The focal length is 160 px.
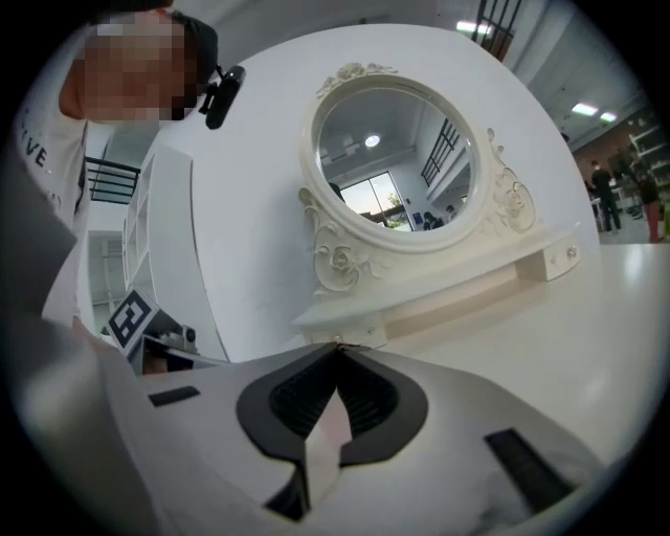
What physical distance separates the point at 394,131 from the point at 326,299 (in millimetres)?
556

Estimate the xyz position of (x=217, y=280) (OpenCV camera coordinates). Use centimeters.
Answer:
(-55.6, 7.1, 63.8)

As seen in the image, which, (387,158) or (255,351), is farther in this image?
(255,351)

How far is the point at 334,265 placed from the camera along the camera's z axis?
0.40 m

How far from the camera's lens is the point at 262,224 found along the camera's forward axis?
1.754ft

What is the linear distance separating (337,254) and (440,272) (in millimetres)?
251

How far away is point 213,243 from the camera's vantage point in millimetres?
635

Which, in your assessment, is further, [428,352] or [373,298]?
[373,298]

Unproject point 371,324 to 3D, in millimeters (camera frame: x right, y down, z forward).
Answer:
(66, 110, 281)

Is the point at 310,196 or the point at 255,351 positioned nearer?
the point at 310,196

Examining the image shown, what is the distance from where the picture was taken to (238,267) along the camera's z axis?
23.10 inches

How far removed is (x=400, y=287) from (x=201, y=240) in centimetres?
91.6

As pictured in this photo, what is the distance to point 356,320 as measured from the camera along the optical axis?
0.28m

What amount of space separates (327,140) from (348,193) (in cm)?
20.6

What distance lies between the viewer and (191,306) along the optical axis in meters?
0.58

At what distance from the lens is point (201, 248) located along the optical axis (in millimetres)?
669

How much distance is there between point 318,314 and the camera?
12.82 inches
